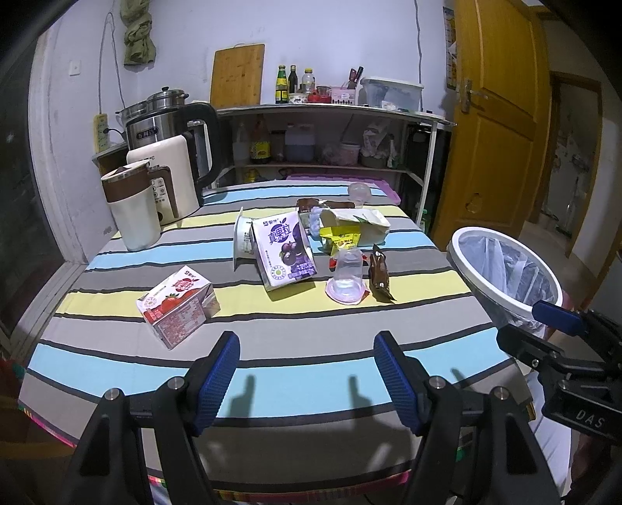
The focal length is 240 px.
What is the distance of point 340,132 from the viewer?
1.247 m

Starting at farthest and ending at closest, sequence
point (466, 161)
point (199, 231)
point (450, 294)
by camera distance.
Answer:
point (466, 161), point (199, 231), point (450, 294)

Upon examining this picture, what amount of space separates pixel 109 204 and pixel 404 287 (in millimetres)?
441

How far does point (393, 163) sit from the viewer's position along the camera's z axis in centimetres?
123.0

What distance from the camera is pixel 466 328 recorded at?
209 mm

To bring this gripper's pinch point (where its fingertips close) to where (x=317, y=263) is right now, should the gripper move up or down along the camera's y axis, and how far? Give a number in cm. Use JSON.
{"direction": "up", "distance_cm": 4.2}

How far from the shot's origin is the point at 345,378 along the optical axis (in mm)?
175

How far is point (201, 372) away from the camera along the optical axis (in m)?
0.079

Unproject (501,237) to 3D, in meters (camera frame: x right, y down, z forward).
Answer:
(0.392, -0.067, 0.367)

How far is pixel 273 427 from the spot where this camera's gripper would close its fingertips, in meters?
0.081

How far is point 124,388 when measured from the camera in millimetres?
146

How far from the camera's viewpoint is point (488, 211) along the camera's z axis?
1130mm

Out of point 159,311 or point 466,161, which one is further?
point 466,161

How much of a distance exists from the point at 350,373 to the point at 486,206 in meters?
1.474

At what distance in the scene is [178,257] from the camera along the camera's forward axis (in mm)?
306

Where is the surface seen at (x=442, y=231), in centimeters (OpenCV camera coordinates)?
(75.9, -22.2, 120.2)

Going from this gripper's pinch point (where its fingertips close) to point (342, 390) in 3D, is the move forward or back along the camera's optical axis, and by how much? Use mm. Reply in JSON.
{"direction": "forward", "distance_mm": 36}

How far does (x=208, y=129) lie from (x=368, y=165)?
1065mm

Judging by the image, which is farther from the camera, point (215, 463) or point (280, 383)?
point (280, 383)

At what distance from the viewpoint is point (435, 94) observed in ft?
3.499

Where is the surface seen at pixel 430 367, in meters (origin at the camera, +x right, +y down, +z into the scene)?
(0.106, 0.085, 0.178)

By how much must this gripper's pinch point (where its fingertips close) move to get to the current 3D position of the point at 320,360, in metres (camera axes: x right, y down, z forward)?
(0.010, 0.040, 0.058)

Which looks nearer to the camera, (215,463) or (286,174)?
(215,463)

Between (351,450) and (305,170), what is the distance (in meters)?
1.389

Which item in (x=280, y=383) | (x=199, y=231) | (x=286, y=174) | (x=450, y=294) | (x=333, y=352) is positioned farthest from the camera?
(x=286, y=174)

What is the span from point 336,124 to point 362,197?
1.056 meters

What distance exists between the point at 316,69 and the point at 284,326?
153.5 cm
